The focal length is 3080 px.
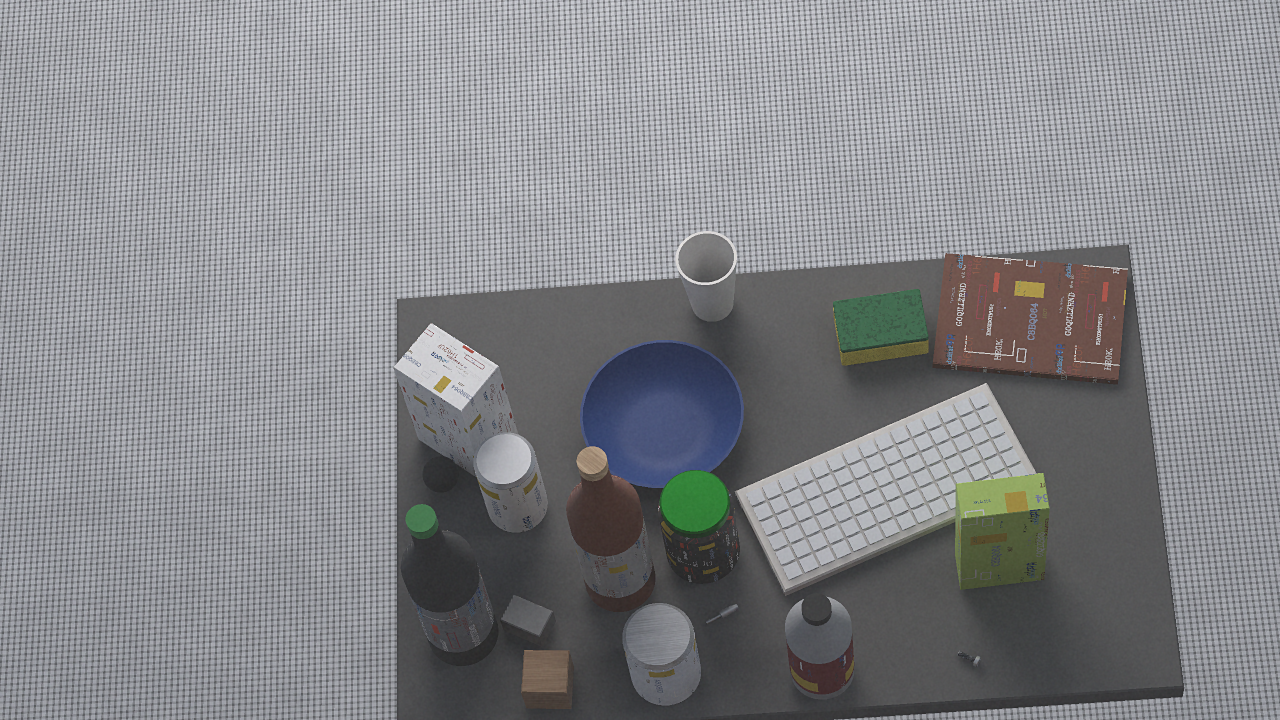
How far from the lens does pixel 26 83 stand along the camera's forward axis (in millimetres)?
4458

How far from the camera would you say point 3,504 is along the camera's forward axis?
415.2cm

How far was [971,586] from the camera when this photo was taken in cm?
324.7

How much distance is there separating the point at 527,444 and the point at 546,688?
257mm

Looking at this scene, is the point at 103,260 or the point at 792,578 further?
the point at 103,260

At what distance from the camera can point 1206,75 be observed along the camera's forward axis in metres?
4.291

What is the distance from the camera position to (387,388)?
13.716 feet

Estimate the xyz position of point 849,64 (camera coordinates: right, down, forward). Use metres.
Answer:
(0.296, -0.418, 4.350)

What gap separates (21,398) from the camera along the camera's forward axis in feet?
13.856

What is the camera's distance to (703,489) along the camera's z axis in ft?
10.455

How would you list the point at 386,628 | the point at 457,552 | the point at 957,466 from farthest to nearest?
the point at 386,628, the point at 957,466, the point at 457,552

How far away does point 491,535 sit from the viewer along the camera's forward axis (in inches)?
131.10

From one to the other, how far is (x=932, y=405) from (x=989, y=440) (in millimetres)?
79

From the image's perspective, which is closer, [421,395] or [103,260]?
[421,395]

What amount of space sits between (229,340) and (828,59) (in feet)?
3.054

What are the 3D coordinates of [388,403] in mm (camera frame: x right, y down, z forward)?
(-341, 59, 4170)

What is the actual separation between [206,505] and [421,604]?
3.484ft
